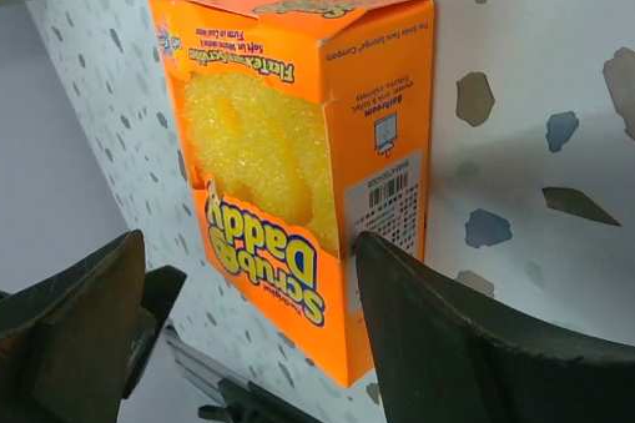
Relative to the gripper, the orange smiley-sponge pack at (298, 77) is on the right.
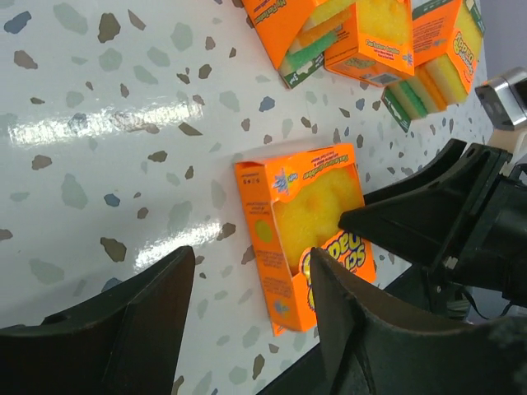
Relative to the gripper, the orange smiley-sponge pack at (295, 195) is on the right.
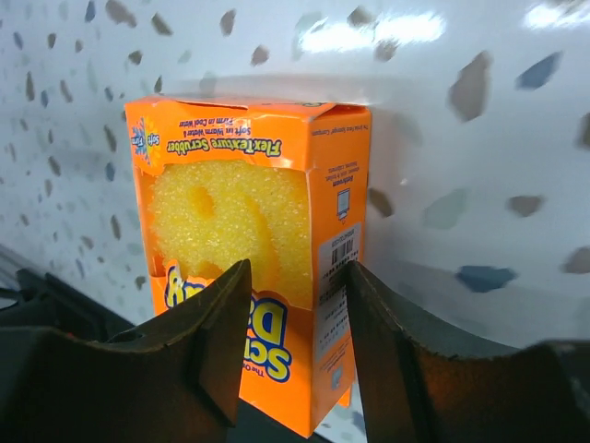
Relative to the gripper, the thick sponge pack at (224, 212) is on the left.
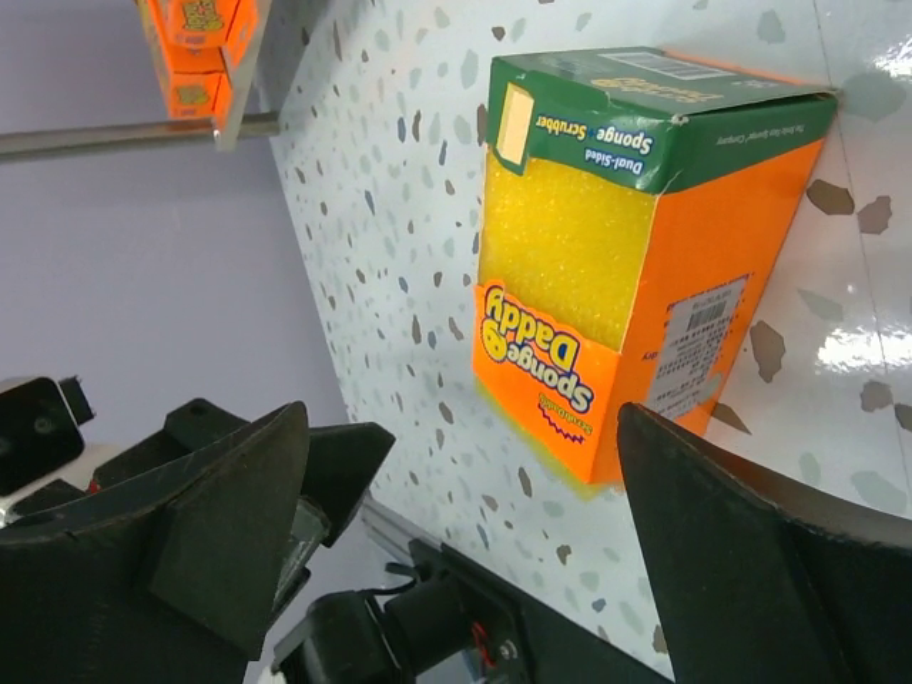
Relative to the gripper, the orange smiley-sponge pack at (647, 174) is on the right.
